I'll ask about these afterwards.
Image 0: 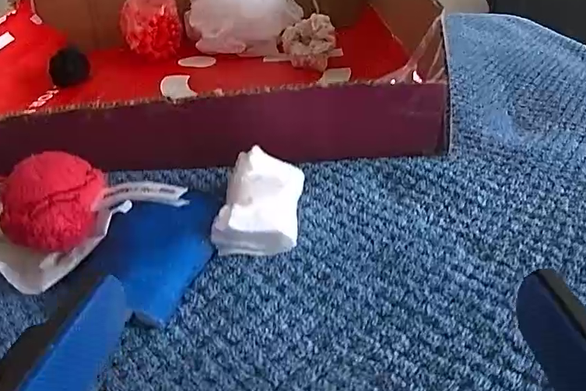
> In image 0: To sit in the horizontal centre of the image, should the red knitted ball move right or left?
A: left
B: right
B
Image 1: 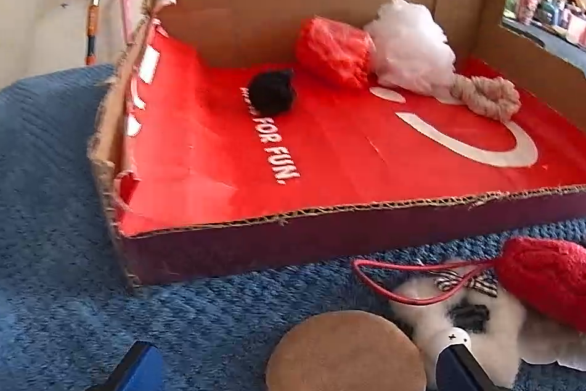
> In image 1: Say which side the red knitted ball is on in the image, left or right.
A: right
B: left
A
